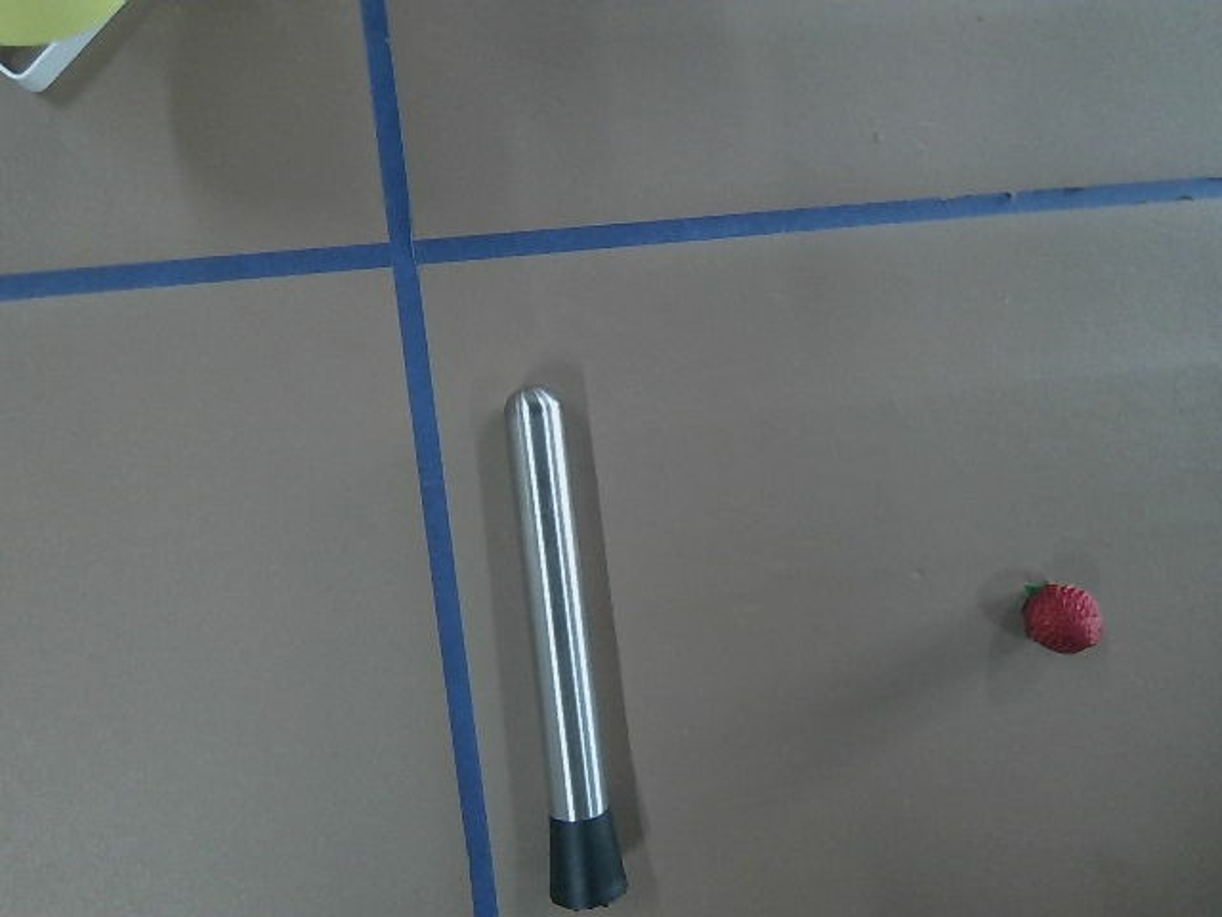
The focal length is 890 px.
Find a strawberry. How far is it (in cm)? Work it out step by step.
Location: (1062, 616)
Edges: (1062, 585), (1062, 652)
Size in the image = 652 − 585 = 67 px
Physical size ≈ 2.9 cm
Distance = focal length × physical size / size in the image = 890 × 2.9 / 67 = 38.5 cm
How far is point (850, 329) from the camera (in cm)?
38.6
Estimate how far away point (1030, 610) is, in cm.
39.0
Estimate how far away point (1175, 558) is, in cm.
41.3
